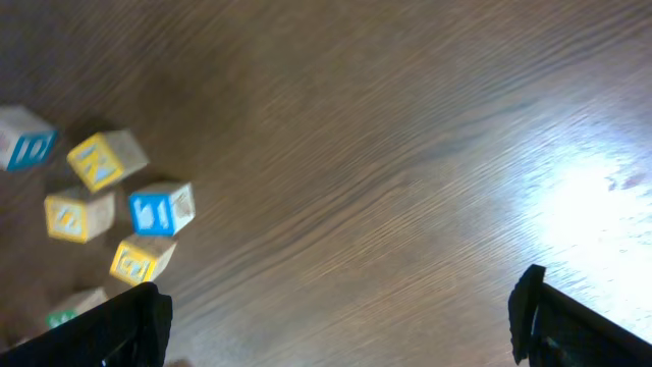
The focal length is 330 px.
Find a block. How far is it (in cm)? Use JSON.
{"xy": [28, 137], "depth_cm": 23.2}
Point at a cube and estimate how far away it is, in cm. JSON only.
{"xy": [79, 212], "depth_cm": 23.7}
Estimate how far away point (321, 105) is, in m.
0.232
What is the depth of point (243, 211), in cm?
25.9
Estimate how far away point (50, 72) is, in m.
0.242
